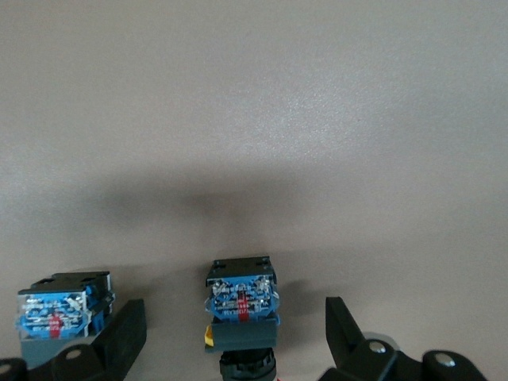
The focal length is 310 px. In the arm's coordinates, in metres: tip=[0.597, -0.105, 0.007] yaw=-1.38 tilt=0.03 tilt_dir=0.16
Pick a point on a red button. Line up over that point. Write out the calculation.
Red button: pixel (240, 298)
Spot straight below the gripper: (235, 303)
Offset right in the picture ≈ 0.003 m
Offset up in the picture ≈ 0.006 m
Picture right, in the arm's axes = (cos(yaw), sin(yaw)) = (cos(-1.38), sin(-1.38)) = (0.190, -0.982)
Picture up, in the arm's axes = (-sin(yaw), cos(yaw)) = (0.982, 0.190)
Move = offset right × picture right + offset up × picture up = 0.003 × (0.190, -0.982) + 0.006 × (0.982, 0.190) = (0.006, -0.002) m
Goal = tip + move = (0.597, -0.105) + (0.006, -0.002) = (0.603, -0.107) m
Length of the move = √(0.006² + (-0.002)²) = 0.006 m
Lined up already (within 0.02 m)? 0.006 < 0.02, so yes
